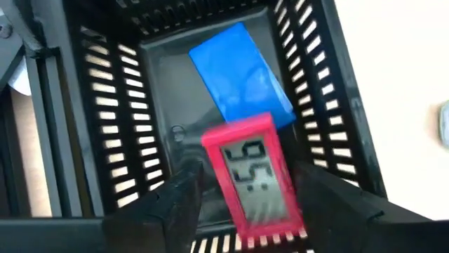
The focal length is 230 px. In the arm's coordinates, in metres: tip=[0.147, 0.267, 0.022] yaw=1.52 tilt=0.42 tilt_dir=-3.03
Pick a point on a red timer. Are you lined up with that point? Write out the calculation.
Red timer: at (240, 143)
Where the gripper would land: (247, 168)
Gap right in the image ≈ -0.004 m
Gap up in the image ≈ 0.012 m
Image right, in the arm's axes = (cos(yaw), sin(yaw)) = (cos(1.52), sin(1.52)) = (0.051, 0.999)
Image up, in the arm's axes = (-sin(yaw), cos(yaw)) = (-0.999, 0.051)
Move = gap right × image right + gap up × image up = -0.004 × (0.051, 0.999) + 0.012 × (-0.999, 0.051) = (-0.012, -0.003) m
Goal = tip + move = (0.147, 0.267) + (-0.012, -0.003) = (0.135, 0.264) m
Distance to move = √((-0.012)² + (-0.003)²) = 0.012 m
Lined up (within 0.02 m)? 0.012 < 0.02, so yes
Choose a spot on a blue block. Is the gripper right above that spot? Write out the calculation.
Blue block: at (242, 83)
Where the gripper would land: (247, 168)
Gap right in the image ≈ -0.002 m
Gap up in the image ≈ 0.042 m
Image right, in the arm's axes = (cos(yaw), sin(yaw)) = (cos(1.52), sin(1.52)) = (0.051, 0.999)
Image up, in the arm's axes = (-sin(yaw), cos(yaw)) = (-0.999, 0.051)
Move = gap right × image right + gap up × image up = -0.002 × (0.051, 0.999) + 0.042 × (-0.999, 0.051) = (-0.042, 0.000) m
Goal = tip + move = (0.147, 0.267) + (-0.042, 0.000) = (0.105, 0.267) m
Distance to move = √((-0.042)² + 0.000²) = 0.042 m
Lined up (within 0.02 m)? 0.042 ≥ 0.02, so no
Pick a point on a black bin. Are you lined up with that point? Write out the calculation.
Black bin: at (139, 112)
Where the gripper would land: (247, 168)
Gap right in the image ≈ -0.063 m
Gap up in the image ≈ 0.031 m
Image right, in the arm's axes = (cos(yaw), sin(yaw)) = (cos(1.52), sin(1.52)) = (0.051, 0.999)
Image up, in the arm's axes = (-sin(yaw), cos(yaw)) = (-0.999, 0.051)
Move = gap right × image right + gap up × image up = -0.063 × (0.051, 0.999) + 0.031 × (-0.999, 0.051) = (-0.034, -0.061) m
Goal = tip + move = (0.147, 0.267) + (-0.034, -0.061) = (0.113, 0.206) m
Distance to move = √((-0.034)² + (-0.061)²) = 0.070 m
Lined up (within 0.02 m)? 0.070 ≥ 0.02, so no
